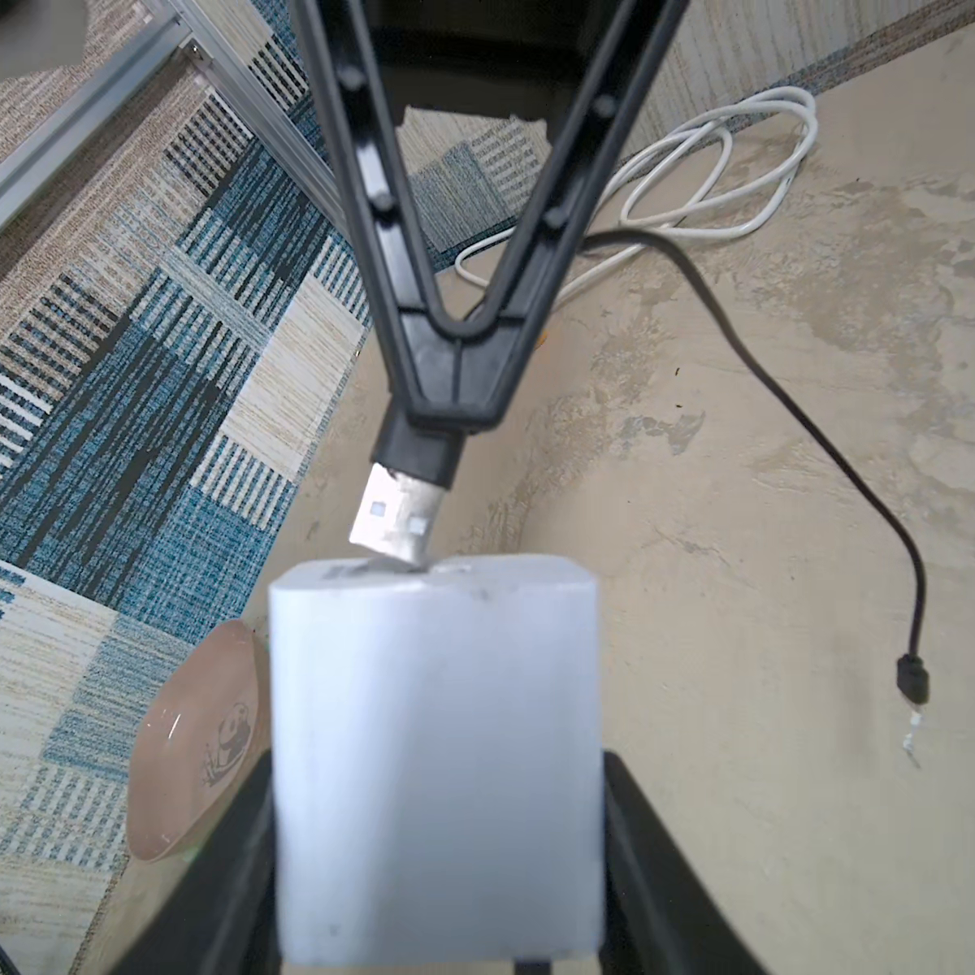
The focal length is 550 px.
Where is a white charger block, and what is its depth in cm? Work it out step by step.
Pixel: (436, 695)
Opposite edges: (273, 764), (601, 756)
Size in pixels = sqrt((601 - 273)**2 + (764 - 756)**2) = 328 px
True size ~ 4.4 cm
Distance = focal length * true size / size in pixels = 550 * 4.4 / 328 = 7.4 cm
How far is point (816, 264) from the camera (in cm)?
36.8
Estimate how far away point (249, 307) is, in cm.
67.8
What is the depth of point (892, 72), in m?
0.41
